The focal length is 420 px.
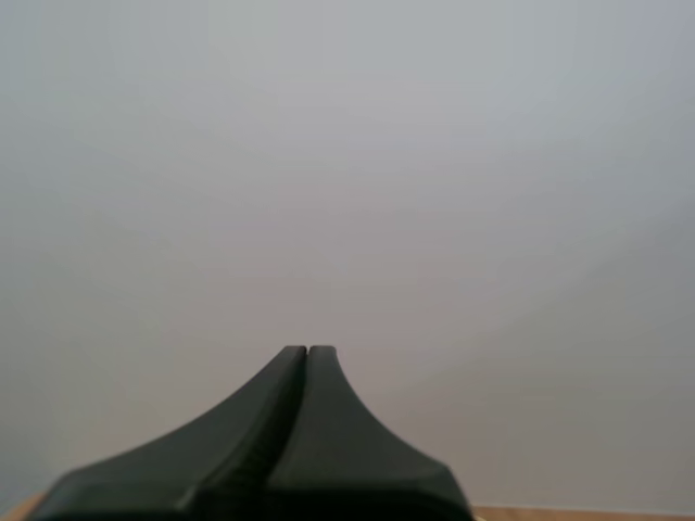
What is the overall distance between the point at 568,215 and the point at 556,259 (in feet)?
0.164

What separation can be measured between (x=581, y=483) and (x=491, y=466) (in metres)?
0.109

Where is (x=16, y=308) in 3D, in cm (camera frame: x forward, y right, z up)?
(47.8, -38.7, -5.7)

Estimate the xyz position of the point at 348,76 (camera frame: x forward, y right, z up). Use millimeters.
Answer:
(442, -8, 192)

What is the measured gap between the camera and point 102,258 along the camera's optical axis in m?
0.469

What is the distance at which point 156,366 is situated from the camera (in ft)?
1.592

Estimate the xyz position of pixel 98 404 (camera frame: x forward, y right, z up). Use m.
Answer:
(0.492, -0.302, -0.171)

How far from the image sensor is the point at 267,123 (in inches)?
17.76

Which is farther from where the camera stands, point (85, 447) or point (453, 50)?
point (85, 447)

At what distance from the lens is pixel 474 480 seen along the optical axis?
49.4 cm

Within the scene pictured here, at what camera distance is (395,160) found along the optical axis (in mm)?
454

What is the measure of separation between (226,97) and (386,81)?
170 mm

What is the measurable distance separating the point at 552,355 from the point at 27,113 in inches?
25.06

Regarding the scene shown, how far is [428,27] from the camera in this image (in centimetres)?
43.7

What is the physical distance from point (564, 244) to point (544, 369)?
0.143m

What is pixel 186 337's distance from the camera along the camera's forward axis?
48.0 cm

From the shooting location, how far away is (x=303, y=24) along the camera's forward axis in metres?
0.440

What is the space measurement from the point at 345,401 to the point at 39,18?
559 millimetres

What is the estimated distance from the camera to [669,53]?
0.439 meters
